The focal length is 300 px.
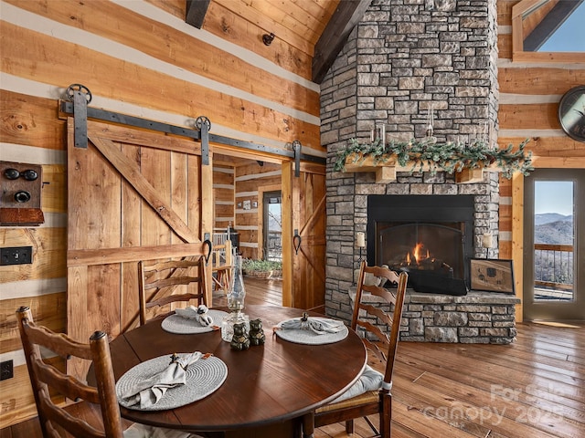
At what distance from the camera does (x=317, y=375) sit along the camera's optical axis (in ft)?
3.53

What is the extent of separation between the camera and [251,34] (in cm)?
335

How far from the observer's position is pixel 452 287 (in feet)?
10.5

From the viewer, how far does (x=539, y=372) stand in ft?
8.34

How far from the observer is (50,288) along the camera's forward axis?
209 cm

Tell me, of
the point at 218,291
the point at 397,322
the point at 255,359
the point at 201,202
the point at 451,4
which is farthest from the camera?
the point at 218,291

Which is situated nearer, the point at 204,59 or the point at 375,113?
the point at 204,59

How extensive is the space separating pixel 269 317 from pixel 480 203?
2.90 metres

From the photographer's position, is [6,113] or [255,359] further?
[6,113]

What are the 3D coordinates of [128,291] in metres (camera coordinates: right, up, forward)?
(-1.30, -0.58, 2.39)

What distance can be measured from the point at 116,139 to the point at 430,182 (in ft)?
10.4

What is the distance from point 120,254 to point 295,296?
2.11 metres

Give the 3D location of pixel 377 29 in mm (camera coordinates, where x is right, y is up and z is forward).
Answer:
(1002, 2223, 3531)

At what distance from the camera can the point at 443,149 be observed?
2990 millimetres

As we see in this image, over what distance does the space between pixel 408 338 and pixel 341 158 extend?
206 centimetres

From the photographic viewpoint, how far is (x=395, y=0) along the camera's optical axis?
11.5 ft

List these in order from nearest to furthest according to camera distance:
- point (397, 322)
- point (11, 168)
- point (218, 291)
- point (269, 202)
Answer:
point (397, 322) → point (11, 168) → point (218, 291) → point (269, 202)

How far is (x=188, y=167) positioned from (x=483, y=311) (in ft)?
10.8

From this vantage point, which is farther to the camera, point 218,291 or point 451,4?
point 218,291

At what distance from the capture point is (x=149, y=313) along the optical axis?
2.62 metres

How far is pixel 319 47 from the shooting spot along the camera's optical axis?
3906 mm

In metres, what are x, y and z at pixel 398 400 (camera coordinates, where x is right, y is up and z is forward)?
(0.76, -1.31, 2.18)

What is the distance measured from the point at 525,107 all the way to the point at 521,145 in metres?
1.55
